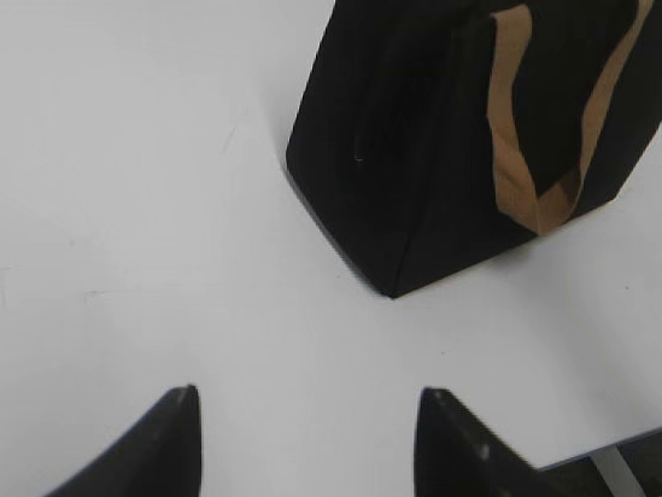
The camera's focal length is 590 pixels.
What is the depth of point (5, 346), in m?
0.379
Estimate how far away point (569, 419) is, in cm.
37.9
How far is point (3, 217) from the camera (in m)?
0.446
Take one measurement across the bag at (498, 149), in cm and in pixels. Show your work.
Real span ≈ 26.2 cm
Opposite edges: (287, 149), (644, 149)
Span in the image = 644 - 287 = 357 px
